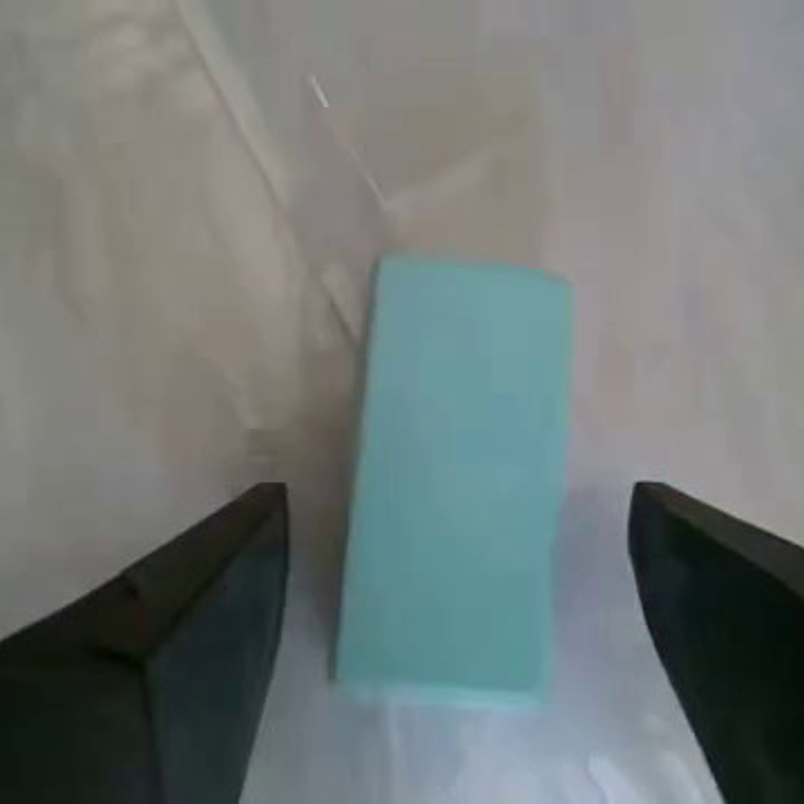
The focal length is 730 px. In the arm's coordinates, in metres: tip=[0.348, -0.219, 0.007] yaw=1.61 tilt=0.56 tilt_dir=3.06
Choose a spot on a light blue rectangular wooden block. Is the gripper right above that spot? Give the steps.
Light blue rectangular wooden block: pixel (456, 472)
Where the gripper would land: (452, 524)
Error right in the picture: about -0.001 m
Error up in the picture: about 0.007 m
Picture right, in the arm's axes = (cos(yaw), sin(yaw)) = (cos(1.61), sin(1.61)) = (-0.039, 0.999)
Picture up, in the arm's axes = (-sin(yaw), cos(yaw)) = (-0.999, -0.039)
Move = error right * picture right + error up * picture up = -0.001 * (-0.039, 0.999) + 0.007 * (-0.999, -0.039) = (-0.007, -0.001) m
Target = tip + move = (0.348, -0.219) + (-0.007, -0.001) = (0.341, -0.220) m
Length of the move = sqrt((-0.007)^2 + (-0.001)^2) = 0.007 m
Lined up (within 0.02 m)? 0.007 < 0.02, so yes
